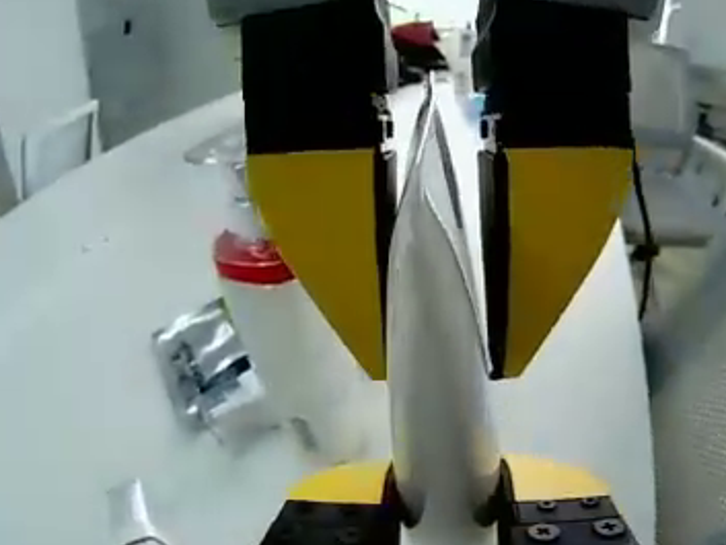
Assess if the white squeeze tube seen at (426, 365) is at a larger distance from the camera than the silver sachet seen at (200, 365).
no
Assess if the red collar seen at (253, 262) is at a larger distance from the camera than the surface at (344, 204).
yes
Assess if the surface at (595, 358) is at a larger distance from the camera than the surface at (589, 502).
yes
